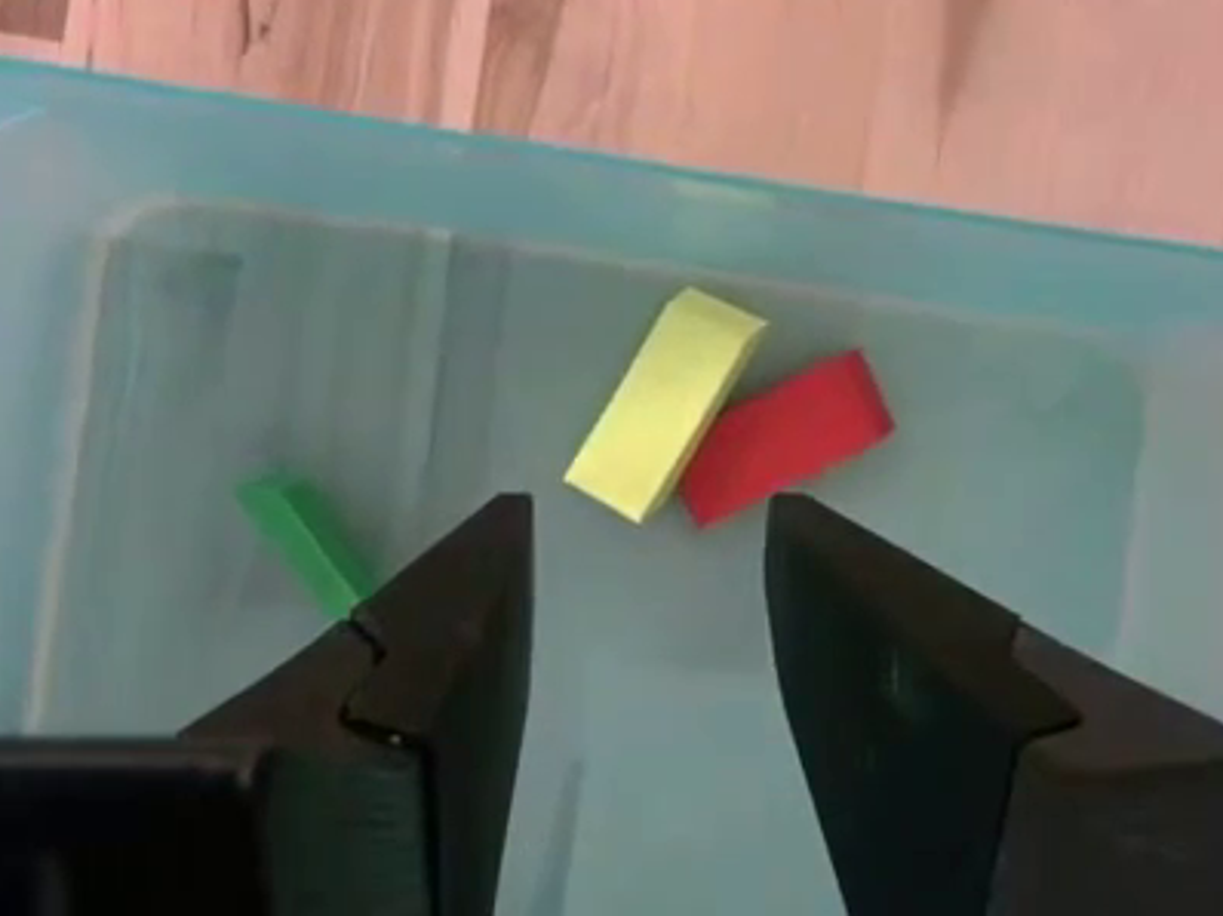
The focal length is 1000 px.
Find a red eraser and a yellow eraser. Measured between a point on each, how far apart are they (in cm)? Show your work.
Red eraser: pixel (809, 422), depth ≈ 21.8 cm
Yellow eraser: pixel (696, 351), depth ≈ 20.8 cm
Gap in the image plane ≈ 3.0 cm
Depth gap = 21.8 - 20.8 = 1.0 cm
Straight-line distance = √(gap in the image plane² + depth gap²) = √(3.0² + 1.0²) = 3.2 cm
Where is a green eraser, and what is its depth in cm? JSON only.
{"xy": [284, 502], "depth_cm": 20.0}
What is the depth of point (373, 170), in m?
0.217
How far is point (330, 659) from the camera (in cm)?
6.8
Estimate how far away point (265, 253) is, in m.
0.214
